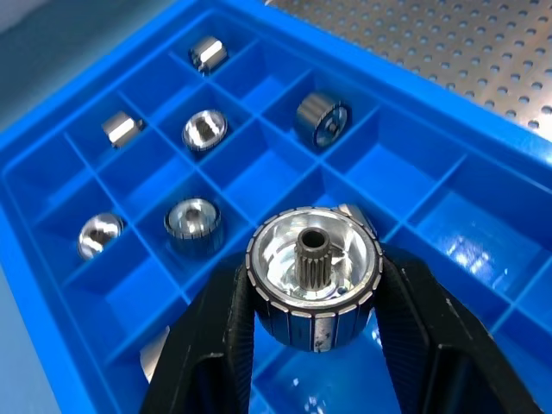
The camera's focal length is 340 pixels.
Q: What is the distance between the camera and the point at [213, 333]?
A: The point at [213, 333] sits about 67 millimeters away.
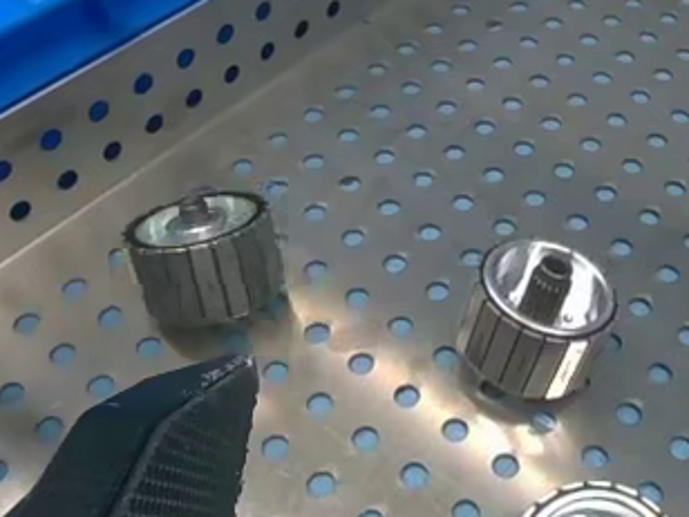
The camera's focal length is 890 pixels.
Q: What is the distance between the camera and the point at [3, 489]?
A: The point at [3, 489] sits about 224 millimeters away.
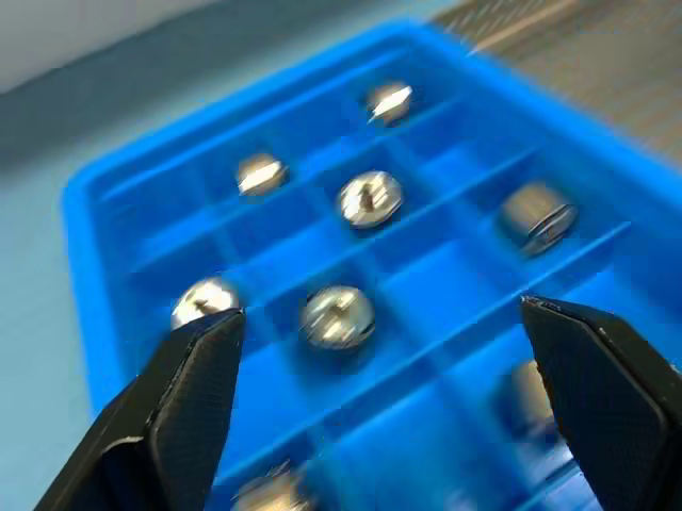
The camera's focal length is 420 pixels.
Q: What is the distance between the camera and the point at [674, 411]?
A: The point at [674, 411] sits about 60 millimeters away.
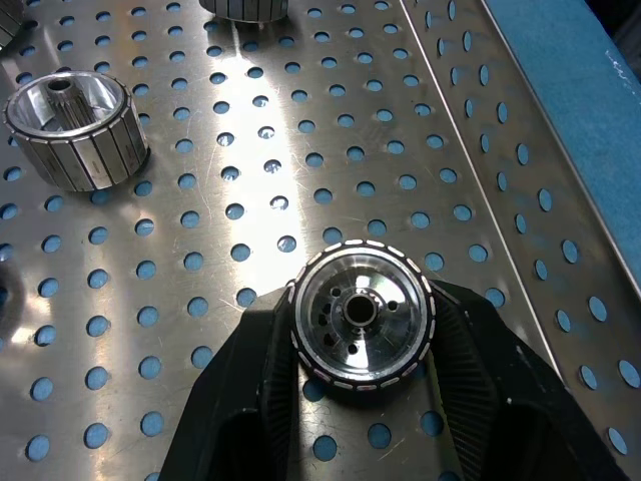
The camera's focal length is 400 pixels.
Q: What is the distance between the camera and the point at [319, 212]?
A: The point at [319, 212] sits about 126 millimeters away.
